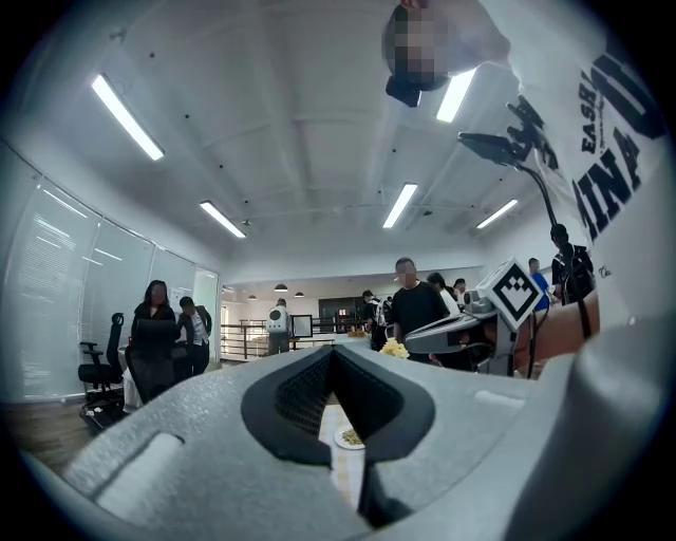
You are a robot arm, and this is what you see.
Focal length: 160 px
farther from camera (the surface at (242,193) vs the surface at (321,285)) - the surface at (321,285)
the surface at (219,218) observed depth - 235 centimeters
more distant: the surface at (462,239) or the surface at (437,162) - the surface at (462,239)
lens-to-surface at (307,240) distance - 452 centimeters
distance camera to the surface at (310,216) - 414 centimeters
